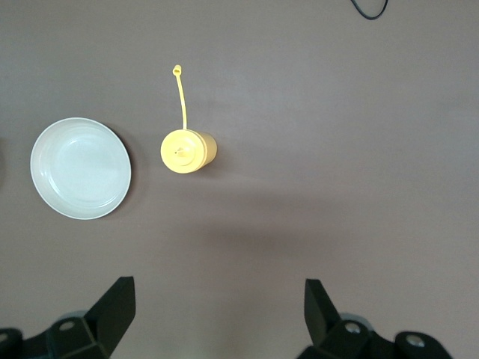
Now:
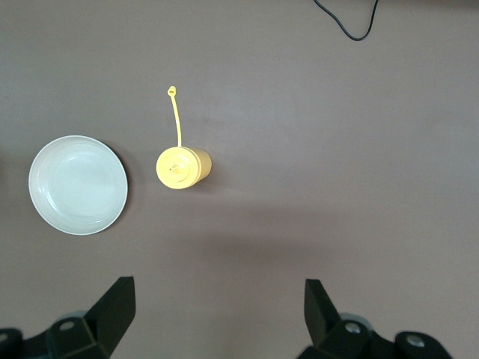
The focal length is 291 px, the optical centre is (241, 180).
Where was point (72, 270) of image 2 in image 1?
[76, 254]
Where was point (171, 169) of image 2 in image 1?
[176, 152]
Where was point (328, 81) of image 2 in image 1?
[340, 63]
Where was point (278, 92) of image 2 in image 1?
[286, 74]
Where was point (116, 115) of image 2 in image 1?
[119, 97]
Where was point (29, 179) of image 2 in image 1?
[31, 162]
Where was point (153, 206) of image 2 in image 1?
[157, 191]
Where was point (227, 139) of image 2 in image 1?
[233, 123]
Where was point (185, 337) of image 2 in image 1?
[190, 322]
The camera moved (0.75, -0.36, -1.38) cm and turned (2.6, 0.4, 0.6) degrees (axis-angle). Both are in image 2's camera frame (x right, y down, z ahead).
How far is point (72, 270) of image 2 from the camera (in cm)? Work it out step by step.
Match in image 1: (76, 254)
Lens distortion: small
Without the rotation = (76, 254) rotated by (-2.6, -0.4, -0.6) degrees = (72, 270)
Parallax in x = 72 - 72 = 0 px, too small to triangulate
Depth ~ 60.9 cm
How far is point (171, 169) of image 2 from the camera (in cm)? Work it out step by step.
Match in image 1: (176, 152)
Lens distortion: small
Without the rotation = (176, 152) rotated by (-2.6, -0.4, -0.6) degrees = (174, 166)
Parallax in x = 174 - 171 = 3 px, too small to triangulate
Depth ~ 40.9 cm
